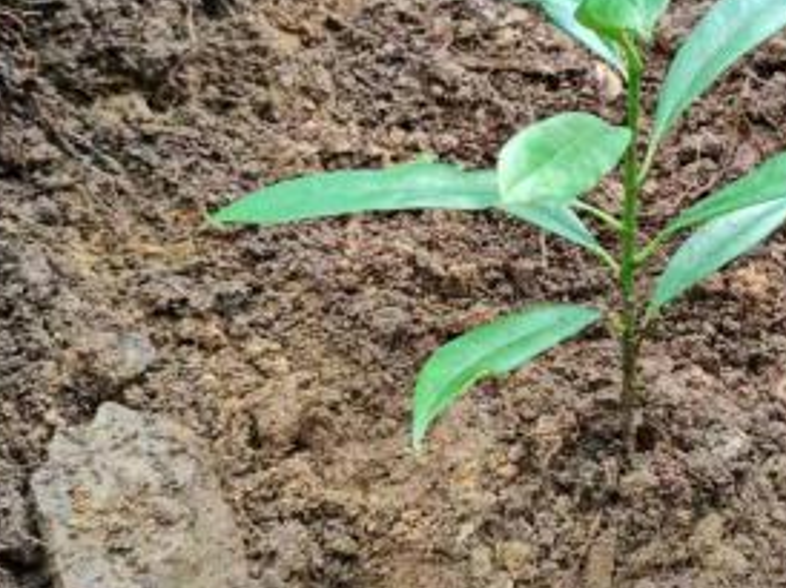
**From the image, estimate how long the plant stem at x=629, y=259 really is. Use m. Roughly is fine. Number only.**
0.13

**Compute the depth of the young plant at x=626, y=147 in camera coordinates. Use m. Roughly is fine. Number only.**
0.49

